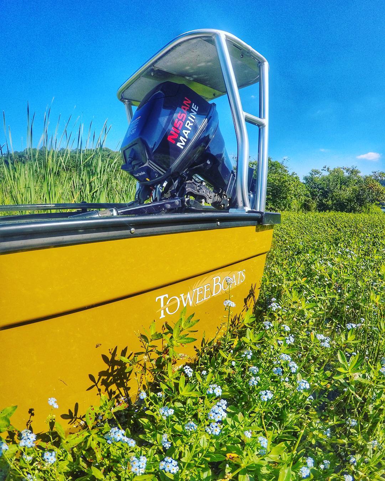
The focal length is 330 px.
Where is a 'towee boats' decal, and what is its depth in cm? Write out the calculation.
Position in the image: (199, 293)
Opposite edges: (157, 311), (244, 273)
Size in pixels = √((244 − 157)² + (311 − 273)²) = 95 px
True size ≈ 42.6 cm
Distance = focal length × true size ÷ size in pixels = 330 × 42.6 ÷ 95 = 148.0 cm
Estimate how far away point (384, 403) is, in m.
1.223
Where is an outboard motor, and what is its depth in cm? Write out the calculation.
Position in the image: (178, 148)
Opposite edges: (146, 95), (217, 207)
Size in pixels = √((217 − 146)² + (207 − 95)²) = 133 px
True size ≈ 71.8 cm
Distance = focal length × true size ÷ size in pixels = 330 × 71.8 ÷ 133 = 178.2 cm
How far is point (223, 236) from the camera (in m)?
1.518
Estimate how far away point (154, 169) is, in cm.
173.1
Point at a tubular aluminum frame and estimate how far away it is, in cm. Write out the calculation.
Position in the image: (234, 108)
Opposite edges: (188, 31), (265, 207)
Size in pixels = √((265 − 188)² + (207 − 31)²) = 192 px
True size ≈ 99.4 cm
Distance = focal length × true size ÷ size in pixels = 330 × 99.4 ÷ 192 = 170.8 cm
